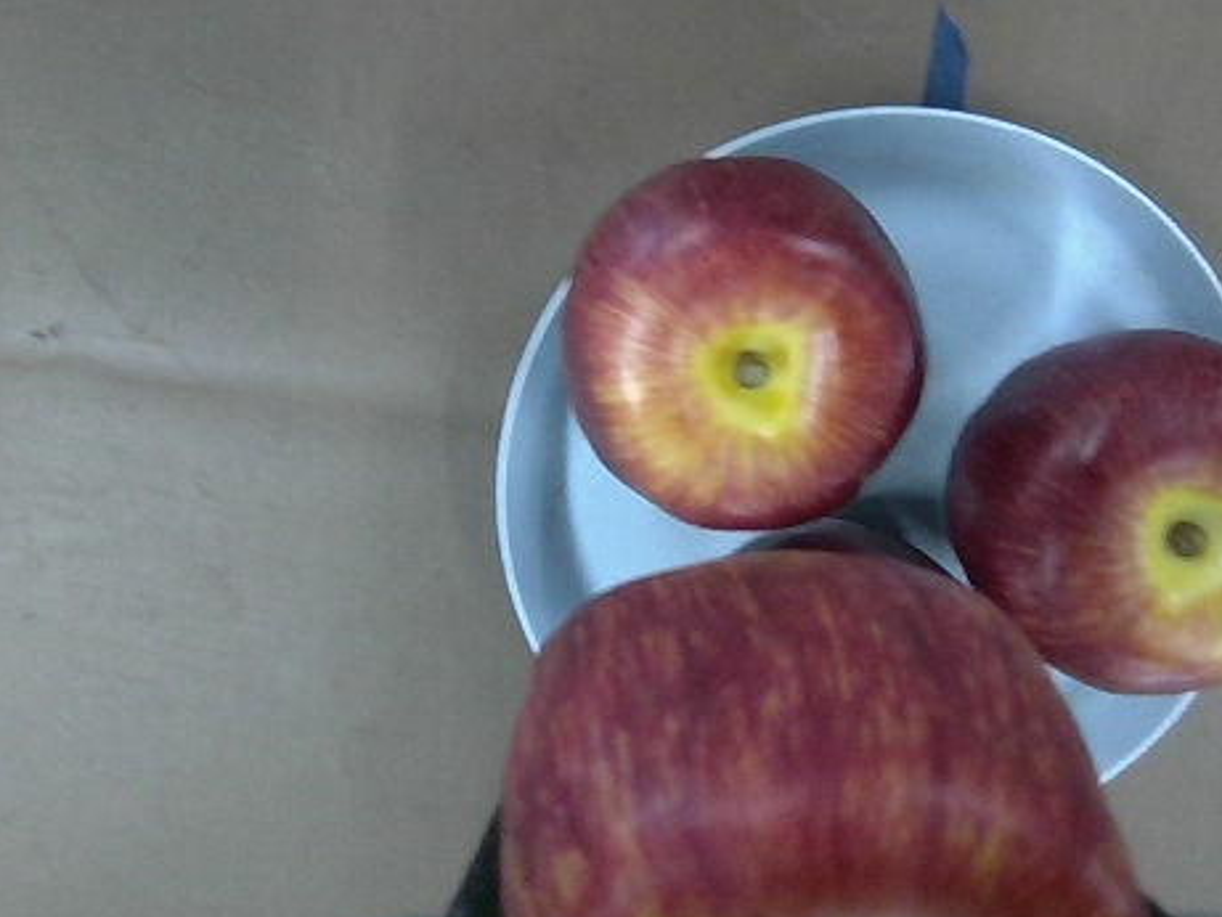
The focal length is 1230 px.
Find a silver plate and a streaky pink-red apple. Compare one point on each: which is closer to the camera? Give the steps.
Silver plate: pixel (1029, 245), depth ≈ 29.3 cm
Streaky pink-red apple: pixel (740, 316), depth ≈ 23.2 cm
Compare the depths: 23.2 < 29.3
Closer to the camera: streaky pink-red apple
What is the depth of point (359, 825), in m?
0.330
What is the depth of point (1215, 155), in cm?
29.4
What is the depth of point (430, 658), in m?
0.321
